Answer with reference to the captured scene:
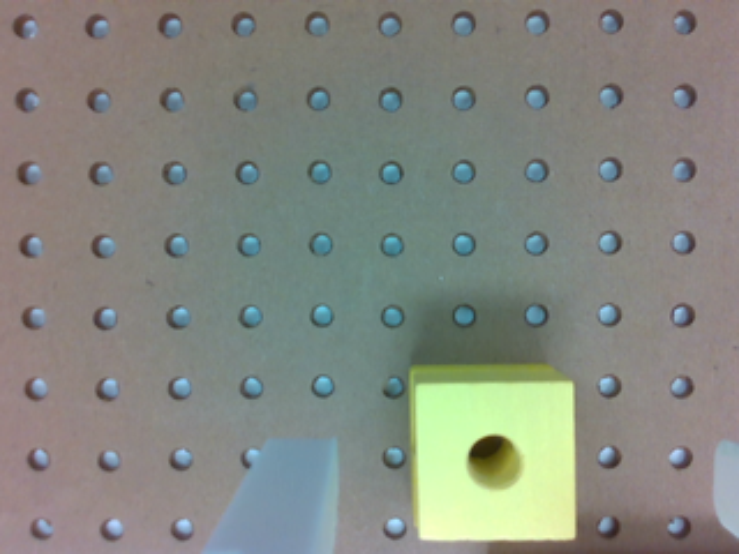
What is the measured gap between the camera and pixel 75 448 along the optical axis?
0.253 m

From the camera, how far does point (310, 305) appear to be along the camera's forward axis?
25.0 centimetres

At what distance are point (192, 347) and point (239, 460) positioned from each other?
43mm

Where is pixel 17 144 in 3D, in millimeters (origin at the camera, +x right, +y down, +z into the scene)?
(-123, -46, 248)

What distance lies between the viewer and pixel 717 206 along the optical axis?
248 mm

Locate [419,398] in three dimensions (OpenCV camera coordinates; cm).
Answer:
(1.5, 3.8, 22.0)

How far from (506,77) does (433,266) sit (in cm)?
7.0

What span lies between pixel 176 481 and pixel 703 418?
0.614 feet

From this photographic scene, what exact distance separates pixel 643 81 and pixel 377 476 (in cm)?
16.6

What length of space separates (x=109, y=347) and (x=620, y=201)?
186 millimetres

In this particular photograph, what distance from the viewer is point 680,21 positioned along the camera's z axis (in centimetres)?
24.9

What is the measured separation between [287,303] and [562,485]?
0.356 feet

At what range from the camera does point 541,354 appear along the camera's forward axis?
0.822 ft

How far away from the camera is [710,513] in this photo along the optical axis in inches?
9.98

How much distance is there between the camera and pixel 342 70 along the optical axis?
246 millimetres

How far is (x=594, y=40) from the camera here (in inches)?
9.68

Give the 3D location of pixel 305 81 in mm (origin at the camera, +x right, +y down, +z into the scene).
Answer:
(-23, -67, 246)

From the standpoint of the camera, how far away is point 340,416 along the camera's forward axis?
25.2cm
